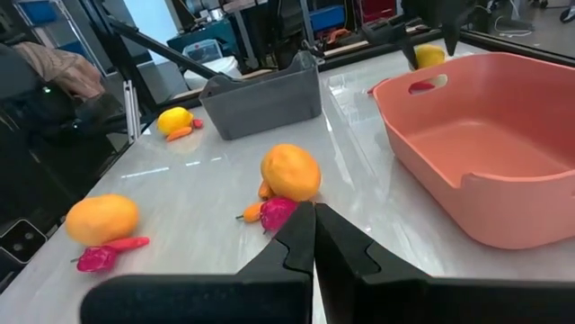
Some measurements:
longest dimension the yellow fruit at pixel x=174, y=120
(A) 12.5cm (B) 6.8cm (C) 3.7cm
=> B
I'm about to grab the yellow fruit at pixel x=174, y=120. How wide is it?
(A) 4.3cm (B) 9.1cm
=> A
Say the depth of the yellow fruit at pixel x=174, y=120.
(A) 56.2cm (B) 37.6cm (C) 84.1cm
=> A
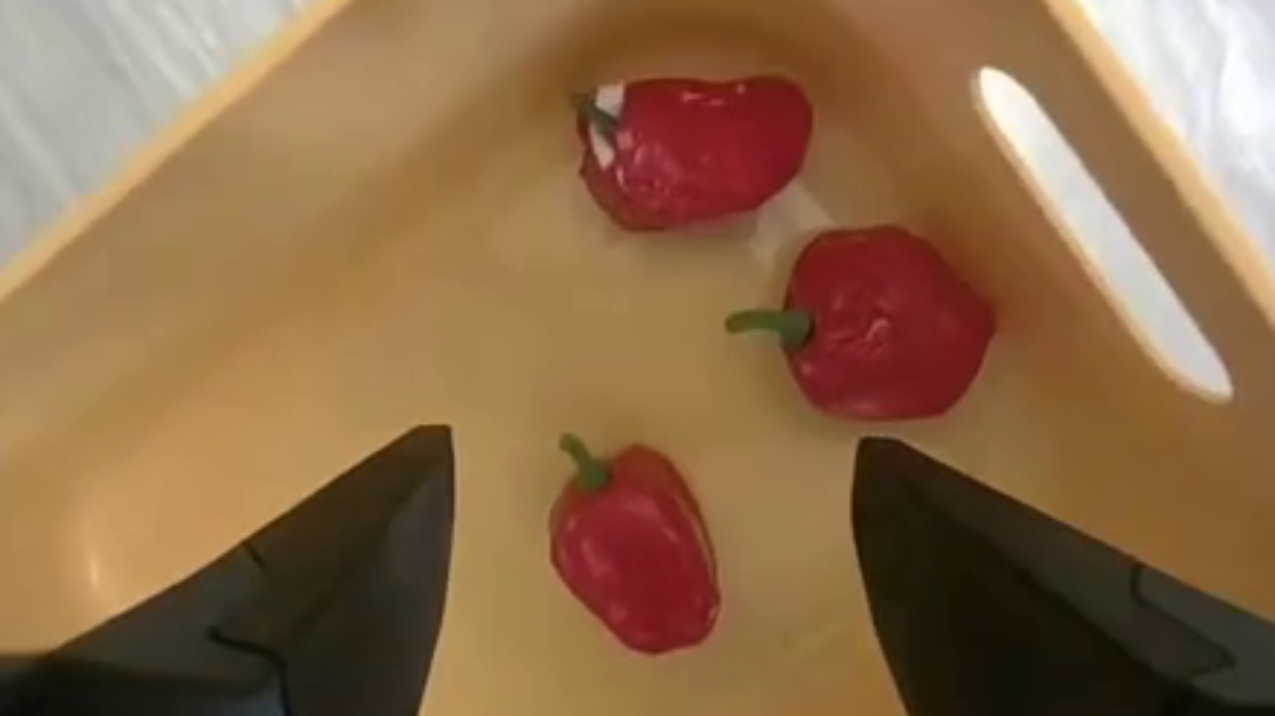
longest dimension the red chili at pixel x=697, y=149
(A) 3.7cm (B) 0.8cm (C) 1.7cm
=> A
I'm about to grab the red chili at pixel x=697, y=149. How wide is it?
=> 2.3cm
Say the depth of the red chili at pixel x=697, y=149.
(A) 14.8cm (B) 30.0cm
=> A
